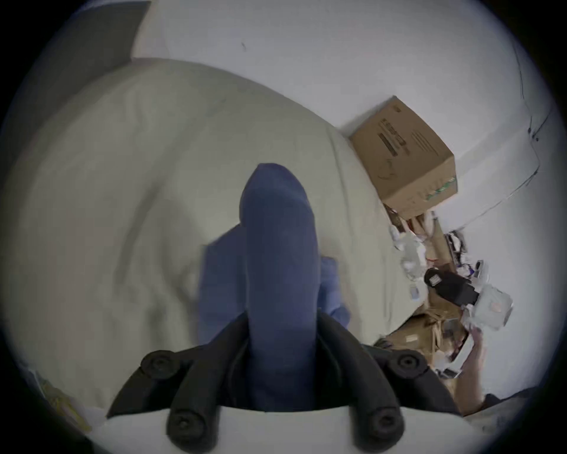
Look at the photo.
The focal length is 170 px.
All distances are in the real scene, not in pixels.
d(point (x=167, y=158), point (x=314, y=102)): 95.6 centimeters
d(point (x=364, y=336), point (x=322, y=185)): 43.6 centimeters
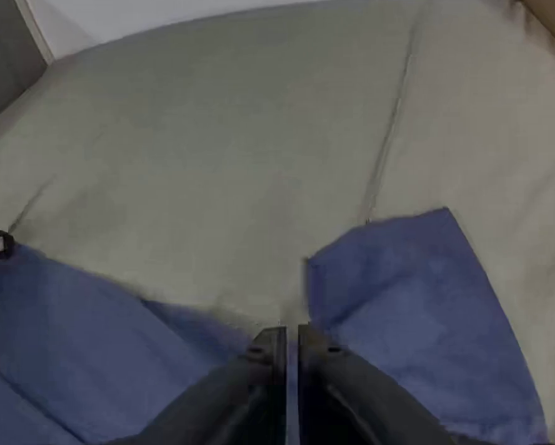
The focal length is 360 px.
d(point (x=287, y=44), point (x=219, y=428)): 68.7 centimeters
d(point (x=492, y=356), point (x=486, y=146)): 25.1 centimeters
